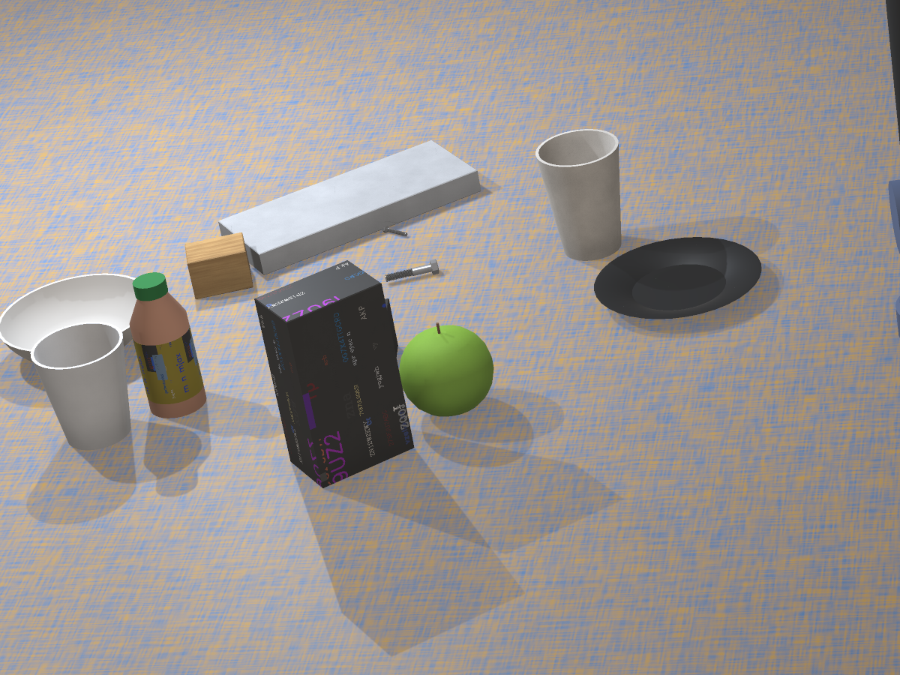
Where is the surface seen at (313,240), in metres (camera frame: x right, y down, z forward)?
(-0.135, -0.096, 2.990)

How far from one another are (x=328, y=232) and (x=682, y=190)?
0.353 metres

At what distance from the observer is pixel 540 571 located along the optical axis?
2436 mm

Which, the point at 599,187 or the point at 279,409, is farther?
the point at 599,187

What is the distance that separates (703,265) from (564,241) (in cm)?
14.3

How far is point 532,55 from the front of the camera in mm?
3337

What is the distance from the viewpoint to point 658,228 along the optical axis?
292.7 cm

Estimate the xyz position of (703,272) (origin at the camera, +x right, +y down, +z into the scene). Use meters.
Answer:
(0.236, -0.061, 2.824)

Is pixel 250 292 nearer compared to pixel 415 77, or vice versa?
pixel 250 292

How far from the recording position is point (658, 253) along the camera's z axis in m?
2.857

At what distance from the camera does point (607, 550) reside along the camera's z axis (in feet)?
8.031

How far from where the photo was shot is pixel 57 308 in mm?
2946

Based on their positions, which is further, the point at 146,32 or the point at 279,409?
the point at 146,32

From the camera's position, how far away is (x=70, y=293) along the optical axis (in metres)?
2.951

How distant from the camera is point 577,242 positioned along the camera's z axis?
9.458ft

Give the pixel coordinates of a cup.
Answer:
[86,382]

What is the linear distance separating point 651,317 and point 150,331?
453mm

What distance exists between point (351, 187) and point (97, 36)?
657 mm
